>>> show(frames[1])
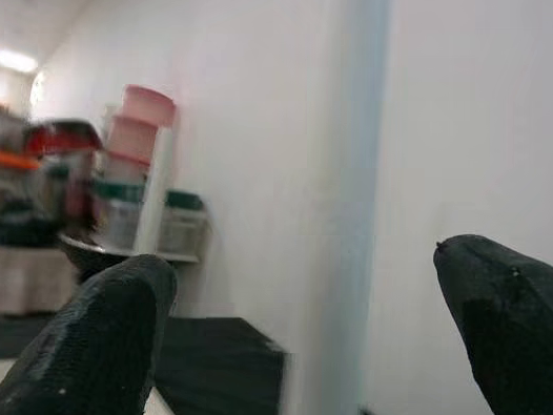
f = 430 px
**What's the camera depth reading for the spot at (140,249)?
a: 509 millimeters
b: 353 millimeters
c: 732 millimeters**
c

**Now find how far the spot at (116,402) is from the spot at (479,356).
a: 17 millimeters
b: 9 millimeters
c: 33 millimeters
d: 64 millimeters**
d

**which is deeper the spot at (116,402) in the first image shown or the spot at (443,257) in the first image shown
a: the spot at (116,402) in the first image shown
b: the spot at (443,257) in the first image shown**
b

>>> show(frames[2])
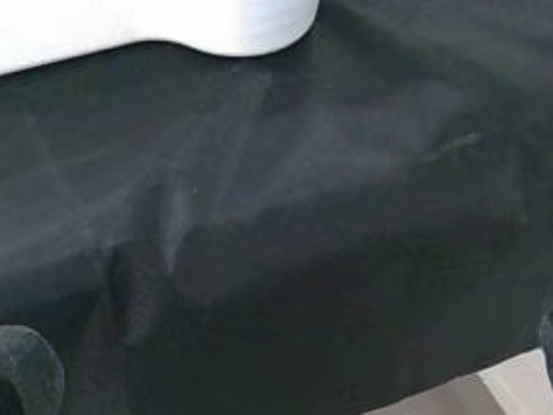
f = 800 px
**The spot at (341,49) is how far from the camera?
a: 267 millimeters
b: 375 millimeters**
a

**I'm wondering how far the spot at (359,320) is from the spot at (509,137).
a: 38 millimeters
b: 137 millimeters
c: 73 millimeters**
c

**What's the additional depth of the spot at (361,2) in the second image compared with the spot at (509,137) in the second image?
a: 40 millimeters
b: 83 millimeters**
a

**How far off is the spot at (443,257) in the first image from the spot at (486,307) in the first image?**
19 millimeters

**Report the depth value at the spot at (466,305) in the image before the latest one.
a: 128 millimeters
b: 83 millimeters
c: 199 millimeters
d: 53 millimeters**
b

